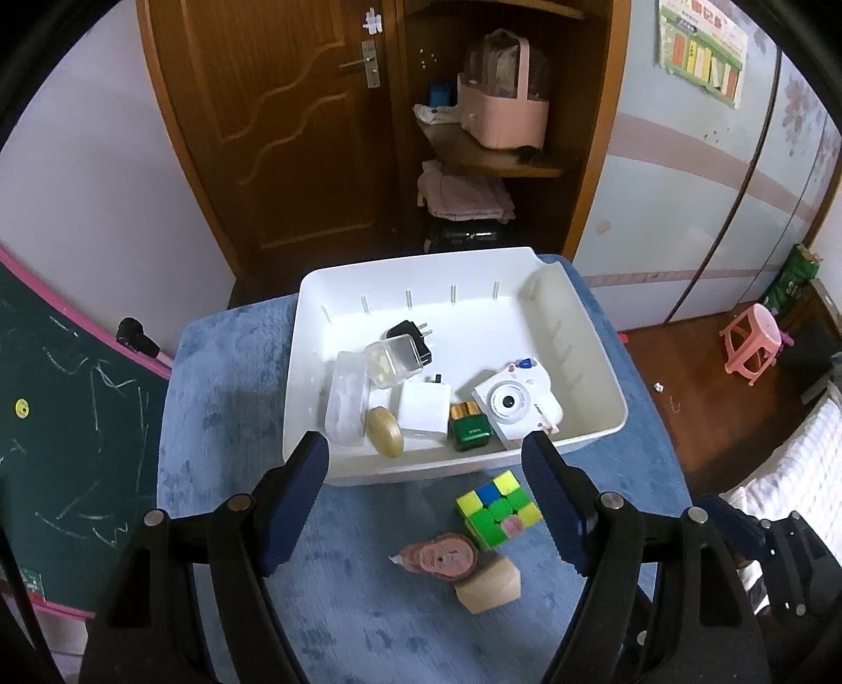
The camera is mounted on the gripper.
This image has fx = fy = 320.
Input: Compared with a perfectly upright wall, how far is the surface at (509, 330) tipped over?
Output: 90 degrees
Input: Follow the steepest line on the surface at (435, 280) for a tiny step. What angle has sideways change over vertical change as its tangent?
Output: 2 degrees
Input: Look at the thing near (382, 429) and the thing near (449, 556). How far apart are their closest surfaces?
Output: 9 cm
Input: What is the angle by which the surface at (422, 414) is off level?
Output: 2 degrees
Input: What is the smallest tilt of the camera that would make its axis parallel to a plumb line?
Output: 35 degrees
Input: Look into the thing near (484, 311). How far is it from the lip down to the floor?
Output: 8 cm
